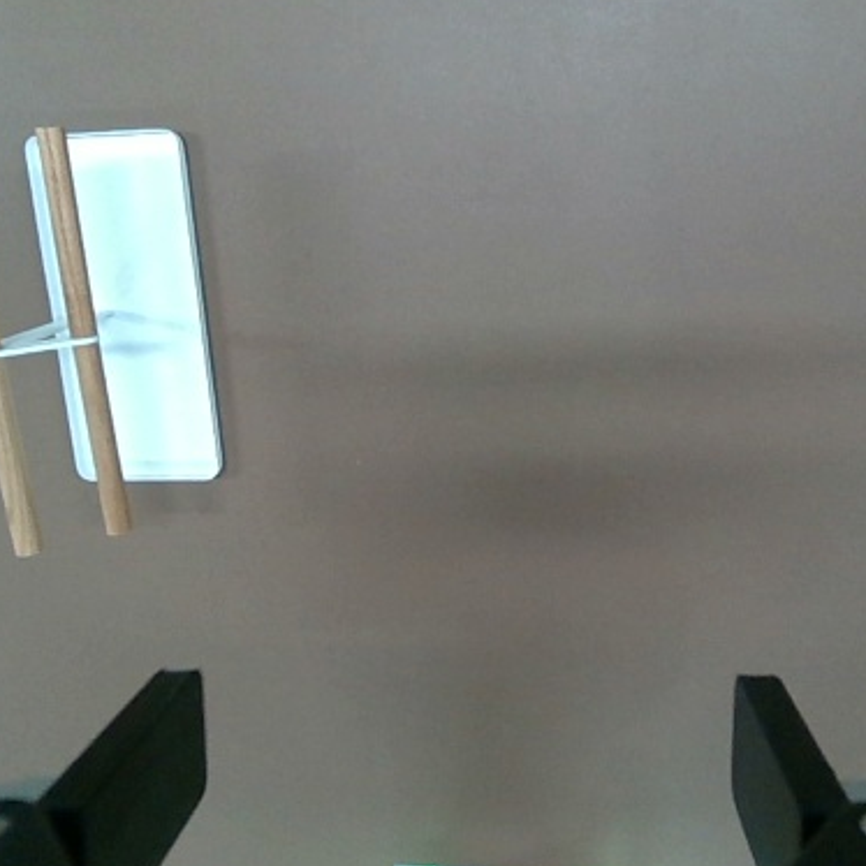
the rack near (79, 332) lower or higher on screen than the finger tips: Higher.
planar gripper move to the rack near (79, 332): Left: 24.9 cm, up: 4.2 cm.
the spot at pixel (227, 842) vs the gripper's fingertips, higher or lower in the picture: Lower.
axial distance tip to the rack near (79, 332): 35.3 cm.
